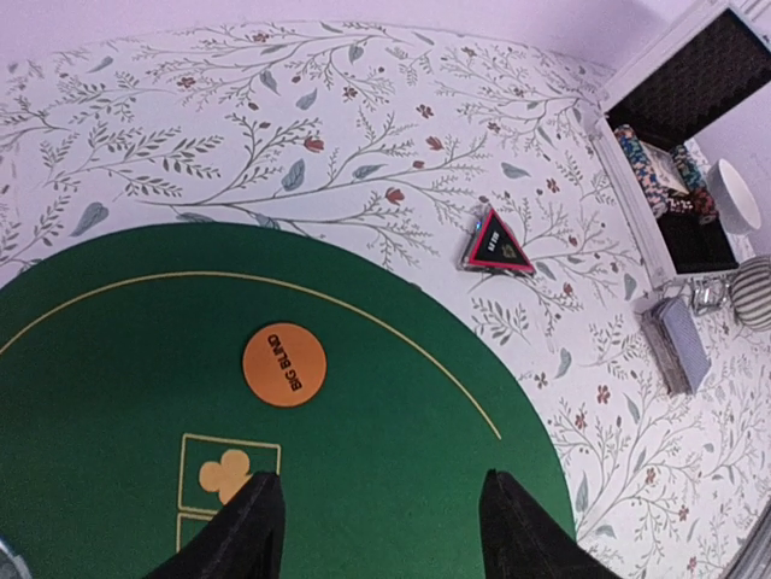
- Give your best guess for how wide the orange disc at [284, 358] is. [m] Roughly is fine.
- 0.05 metres
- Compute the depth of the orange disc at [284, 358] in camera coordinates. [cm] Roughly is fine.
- 23 centimetres
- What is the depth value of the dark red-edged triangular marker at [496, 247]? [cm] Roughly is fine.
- 30 centimetres
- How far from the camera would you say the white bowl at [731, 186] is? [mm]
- 429 millimetres
